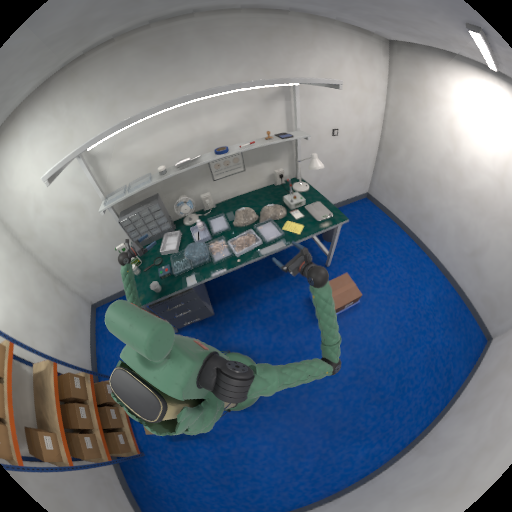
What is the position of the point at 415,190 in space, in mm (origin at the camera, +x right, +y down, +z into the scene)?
(2050, -842, 1877)

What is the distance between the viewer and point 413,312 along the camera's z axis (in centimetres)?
163.7

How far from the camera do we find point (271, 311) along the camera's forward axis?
1.925 metres

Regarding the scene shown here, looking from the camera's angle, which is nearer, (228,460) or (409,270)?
(228,460)

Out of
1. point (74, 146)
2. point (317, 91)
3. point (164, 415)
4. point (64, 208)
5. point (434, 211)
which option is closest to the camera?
point (164, 415)

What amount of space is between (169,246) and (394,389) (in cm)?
244.6

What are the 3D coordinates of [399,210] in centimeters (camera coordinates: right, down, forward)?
(206.0, -65.3, 228.4)

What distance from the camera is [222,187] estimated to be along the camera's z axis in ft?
5.946

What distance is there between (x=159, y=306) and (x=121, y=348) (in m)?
1.076

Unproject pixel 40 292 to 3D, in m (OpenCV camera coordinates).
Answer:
(-2.309, 0.391, 1.191)

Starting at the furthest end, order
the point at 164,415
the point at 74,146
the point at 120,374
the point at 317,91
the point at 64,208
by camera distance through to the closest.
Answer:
the point at 317,91
the point at 64,208
the point at 74,146
the point at 120,374
the point at 164,415

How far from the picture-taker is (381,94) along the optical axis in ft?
4.899

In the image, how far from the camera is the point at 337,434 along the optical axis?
3.617 feet

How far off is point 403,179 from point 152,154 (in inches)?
113.36

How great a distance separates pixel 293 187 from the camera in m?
1.865

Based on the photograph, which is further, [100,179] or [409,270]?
[409,270]

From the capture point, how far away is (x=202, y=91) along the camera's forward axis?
0.689 meters

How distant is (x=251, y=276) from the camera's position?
7.235 feet

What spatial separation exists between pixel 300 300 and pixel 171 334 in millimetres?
1654

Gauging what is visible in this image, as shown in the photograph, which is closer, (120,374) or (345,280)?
(120,374)

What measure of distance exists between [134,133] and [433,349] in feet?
11.138

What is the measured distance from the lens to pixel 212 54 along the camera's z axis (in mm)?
879

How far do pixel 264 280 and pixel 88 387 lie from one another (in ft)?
7.031
